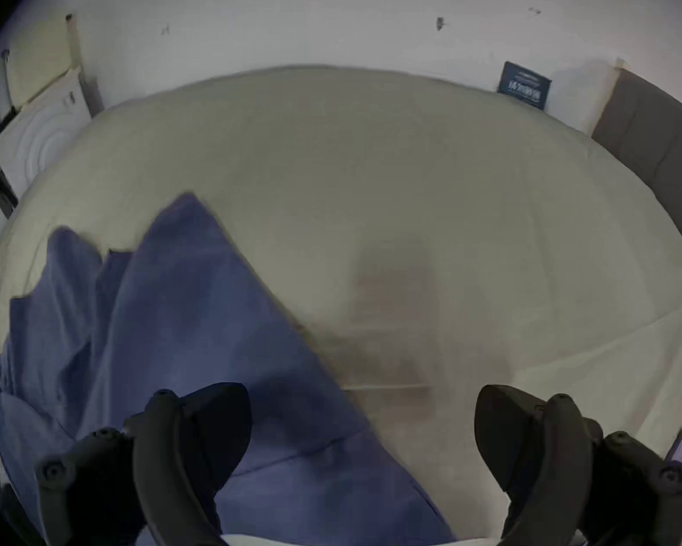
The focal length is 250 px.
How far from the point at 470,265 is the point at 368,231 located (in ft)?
0.256

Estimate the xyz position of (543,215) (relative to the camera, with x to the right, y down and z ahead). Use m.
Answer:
(0.205, -0.060, 0.190)

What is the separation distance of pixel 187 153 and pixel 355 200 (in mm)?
250

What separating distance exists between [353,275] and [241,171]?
167mm

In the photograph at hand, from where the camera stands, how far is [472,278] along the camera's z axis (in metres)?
0.153

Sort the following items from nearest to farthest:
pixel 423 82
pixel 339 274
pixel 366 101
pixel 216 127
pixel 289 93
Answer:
1. pixel 339 274
2. pixel 216 127
3. pixel 366 101
4. pixel 289 93
5. pixel 423 82

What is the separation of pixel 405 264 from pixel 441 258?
2.7 cm

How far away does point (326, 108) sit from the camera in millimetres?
327

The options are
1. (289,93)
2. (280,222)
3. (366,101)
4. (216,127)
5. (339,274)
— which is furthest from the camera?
(289,93)

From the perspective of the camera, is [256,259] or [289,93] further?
[289,93]

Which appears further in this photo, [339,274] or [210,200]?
[210,200]

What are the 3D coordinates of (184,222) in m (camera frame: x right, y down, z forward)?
(-0.140, -0.044, 0.190)

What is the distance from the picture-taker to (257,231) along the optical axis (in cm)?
18.0

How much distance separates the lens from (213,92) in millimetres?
466

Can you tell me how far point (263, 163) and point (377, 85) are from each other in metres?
0.376

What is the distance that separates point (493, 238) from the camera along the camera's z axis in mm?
173

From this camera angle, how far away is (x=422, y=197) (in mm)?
200

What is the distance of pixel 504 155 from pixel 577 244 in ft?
0.519

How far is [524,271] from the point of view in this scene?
155 mm

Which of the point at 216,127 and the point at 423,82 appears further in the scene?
the point at 423,82

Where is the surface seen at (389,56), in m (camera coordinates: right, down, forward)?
(0.126, -0.661, 0.554)

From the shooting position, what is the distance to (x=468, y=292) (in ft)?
0.485

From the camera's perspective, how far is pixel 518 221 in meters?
0.185
